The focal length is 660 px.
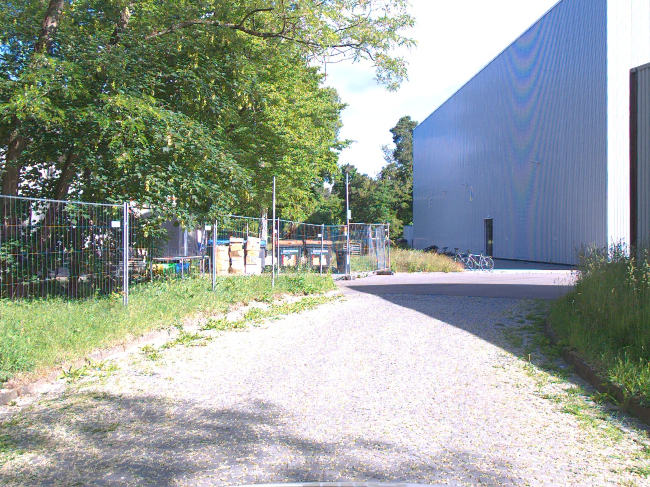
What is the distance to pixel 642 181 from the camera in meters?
16.9

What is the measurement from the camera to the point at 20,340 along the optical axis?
744 cm

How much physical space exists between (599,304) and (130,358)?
21.6 feet

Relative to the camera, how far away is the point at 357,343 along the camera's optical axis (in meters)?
9.50

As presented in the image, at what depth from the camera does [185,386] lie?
668 centimetres

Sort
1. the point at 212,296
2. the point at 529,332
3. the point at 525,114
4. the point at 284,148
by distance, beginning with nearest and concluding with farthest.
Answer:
the point at 529,332 → the point at 212,296 → the point at 284,148 → the point at 525,114

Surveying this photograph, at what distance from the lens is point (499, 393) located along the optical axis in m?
6.61

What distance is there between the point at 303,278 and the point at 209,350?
874 centimetres

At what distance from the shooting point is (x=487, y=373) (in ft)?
24.6

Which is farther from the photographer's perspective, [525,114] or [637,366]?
[525,114]

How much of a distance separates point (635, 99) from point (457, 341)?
35.8 ft

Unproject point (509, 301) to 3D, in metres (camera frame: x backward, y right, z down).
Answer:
(-15.83, 4.45, 1.34)

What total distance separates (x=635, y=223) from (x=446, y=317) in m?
7.69

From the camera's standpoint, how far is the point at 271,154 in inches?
1178

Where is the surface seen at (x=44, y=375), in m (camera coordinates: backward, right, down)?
(-7.10, -3.04, 1.37)

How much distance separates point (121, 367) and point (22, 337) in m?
1.18

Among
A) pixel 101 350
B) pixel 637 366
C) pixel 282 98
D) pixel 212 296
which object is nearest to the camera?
pixel 637 366

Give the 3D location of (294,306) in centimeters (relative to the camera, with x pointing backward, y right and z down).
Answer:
(-1493, -69, 137)

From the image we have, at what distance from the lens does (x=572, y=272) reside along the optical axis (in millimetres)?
9409

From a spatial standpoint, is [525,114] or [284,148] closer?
[284,148]

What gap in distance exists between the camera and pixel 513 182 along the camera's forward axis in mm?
45198

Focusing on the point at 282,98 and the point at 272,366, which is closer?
the point at 272,366

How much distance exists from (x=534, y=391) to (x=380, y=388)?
159 centimetres
